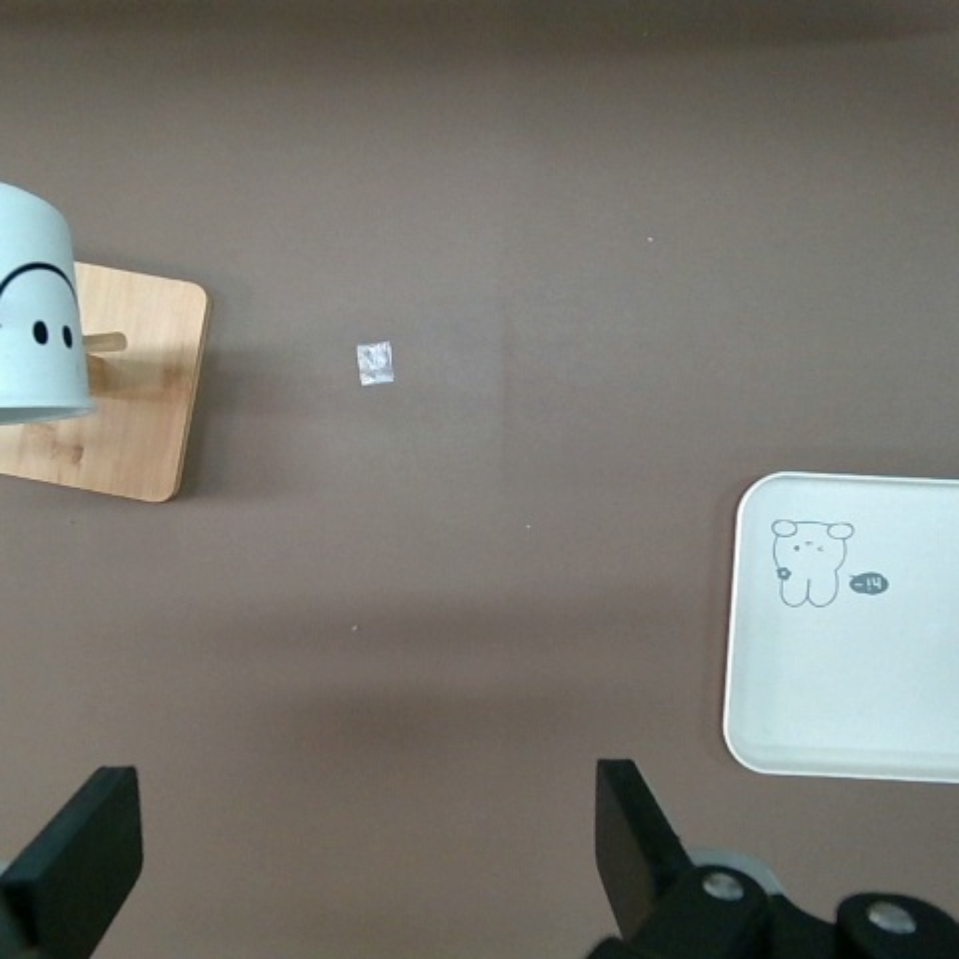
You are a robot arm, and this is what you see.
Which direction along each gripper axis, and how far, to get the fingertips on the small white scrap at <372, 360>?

26 mm left, 119 mm up, 407 mm forward.

